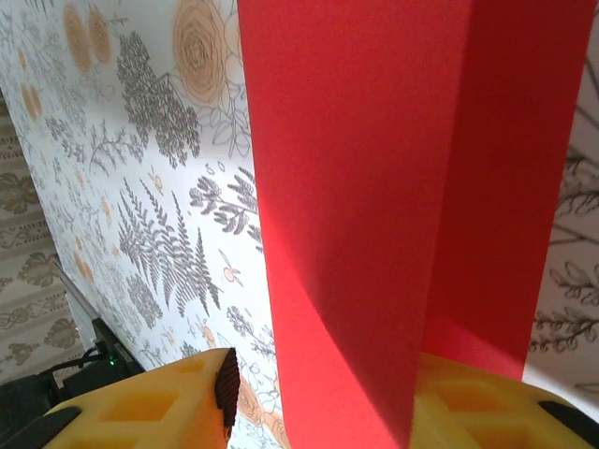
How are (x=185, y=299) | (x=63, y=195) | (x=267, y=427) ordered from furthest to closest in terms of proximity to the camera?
(x=63, y=195), (x=185, y=299), (x=267, y=427)

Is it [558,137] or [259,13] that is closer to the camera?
[558,137]

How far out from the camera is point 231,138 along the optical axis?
0.149 metres

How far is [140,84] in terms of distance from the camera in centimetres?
19.2

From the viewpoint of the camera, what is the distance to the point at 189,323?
0.252m

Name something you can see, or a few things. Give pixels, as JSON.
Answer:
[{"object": "paper", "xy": [356, 168]}]

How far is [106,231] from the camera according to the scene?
0.331 m

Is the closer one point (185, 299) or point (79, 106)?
point (185, 299)

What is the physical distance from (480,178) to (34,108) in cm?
45.8

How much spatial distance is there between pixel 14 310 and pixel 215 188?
0.665 meters

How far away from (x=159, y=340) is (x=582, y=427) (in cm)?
32.1

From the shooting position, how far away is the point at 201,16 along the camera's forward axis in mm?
138

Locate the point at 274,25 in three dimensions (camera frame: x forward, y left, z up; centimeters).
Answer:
(10.4, 0.8, 5.7)

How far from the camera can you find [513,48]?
0.071 metres

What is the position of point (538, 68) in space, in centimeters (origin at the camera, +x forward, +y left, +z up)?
(7.0, -4.6, 3.0)

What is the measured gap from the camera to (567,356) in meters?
0.083

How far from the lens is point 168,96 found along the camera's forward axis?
17.4cm

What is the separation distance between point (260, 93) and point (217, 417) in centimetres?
9.5
